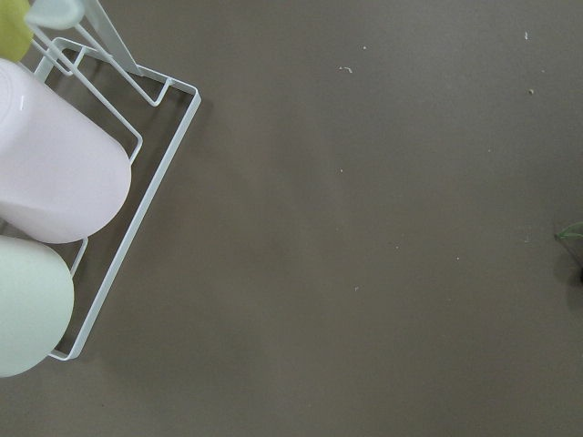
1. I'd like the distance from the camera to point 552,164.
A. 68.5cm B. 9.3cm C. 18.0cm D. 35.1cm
D
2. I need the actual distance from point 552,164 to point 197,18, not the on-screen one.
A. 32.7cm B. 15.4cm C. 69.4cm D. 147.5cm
A
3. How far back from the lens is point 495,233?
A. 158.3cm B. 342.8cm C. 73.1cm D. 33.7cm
D
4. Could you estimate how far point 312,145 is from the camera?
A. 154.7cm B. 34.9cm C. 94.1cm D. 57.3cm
B
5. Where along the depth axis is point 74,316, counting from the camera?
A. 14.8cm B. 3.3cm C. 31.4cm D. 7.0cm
C
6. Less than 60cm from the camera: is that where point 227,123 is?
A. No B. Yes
B
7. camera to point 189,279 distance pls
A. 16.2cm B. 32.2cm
B
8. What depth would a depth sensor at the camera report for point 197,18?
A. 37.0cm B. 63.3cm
A
